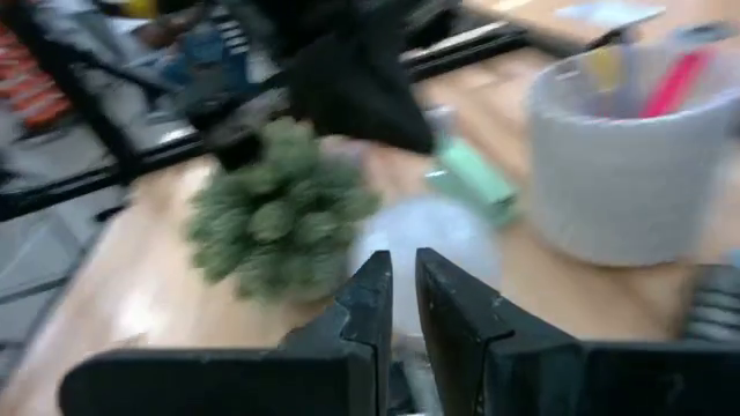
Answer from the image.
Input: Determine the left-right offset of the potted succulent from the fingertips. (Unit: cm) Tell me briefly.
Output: Something like 6.6cm to the left.
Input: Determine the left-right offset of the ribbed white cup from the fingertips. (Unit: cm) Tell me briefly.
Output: Something like 13.5cm to the right.
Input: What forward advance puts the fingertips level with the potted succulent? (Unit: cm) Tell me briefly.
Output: The potted succulent is 12.3cm ahead.
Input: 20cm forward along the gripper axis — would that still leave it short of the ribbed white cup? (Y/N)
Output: N.
